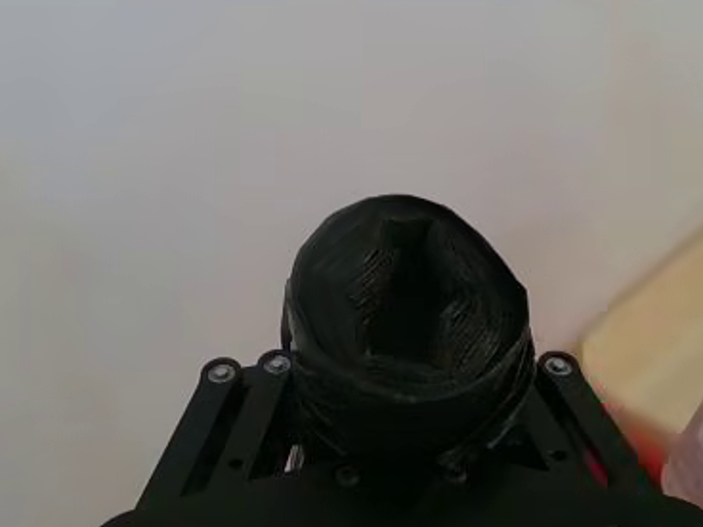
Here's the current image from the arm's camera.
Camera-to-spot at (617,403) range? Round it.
roughly 18 inches

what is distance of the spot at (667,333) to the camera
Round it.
roughly 21 inches

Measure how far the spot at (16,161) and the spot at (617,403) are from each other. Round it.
roughly 14 inches

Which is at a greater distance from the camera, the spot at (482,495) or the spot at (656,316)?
the spot at (656,316)

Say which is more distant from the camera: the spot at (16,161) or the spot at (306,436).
the spot at (16,161)

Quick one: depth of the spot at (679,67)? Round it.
roughly 19 inches

